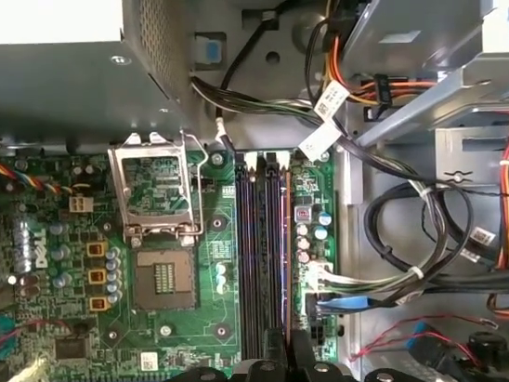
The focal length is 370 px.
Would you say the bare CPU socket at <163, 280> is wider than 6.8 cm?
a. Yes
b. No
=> b
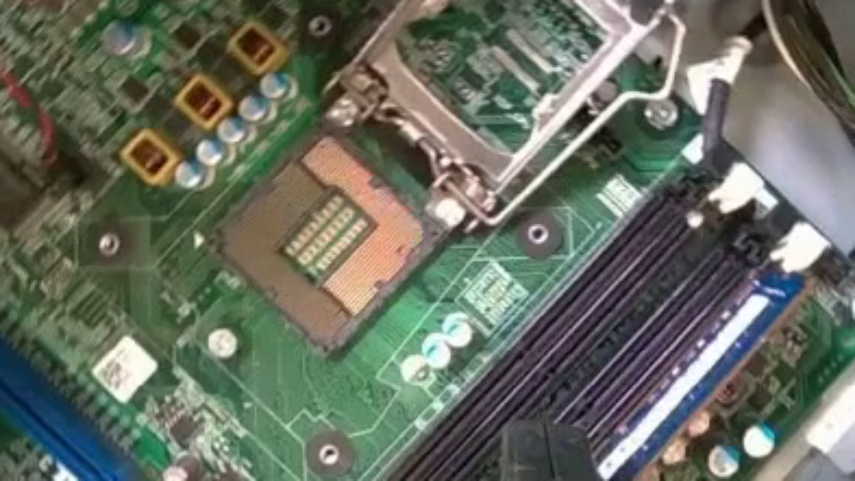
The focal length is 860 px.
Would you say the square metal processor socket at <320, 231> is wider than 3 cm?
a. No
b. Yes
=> b
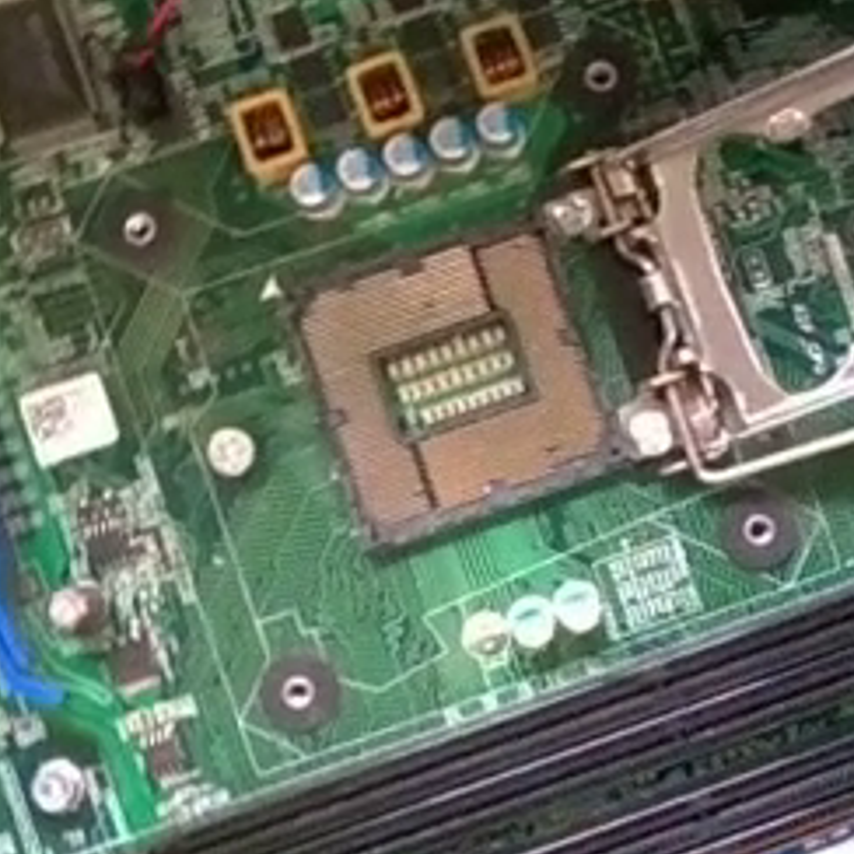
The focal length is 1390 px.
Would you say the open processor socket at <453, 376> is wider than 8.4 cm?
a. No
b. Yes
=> a
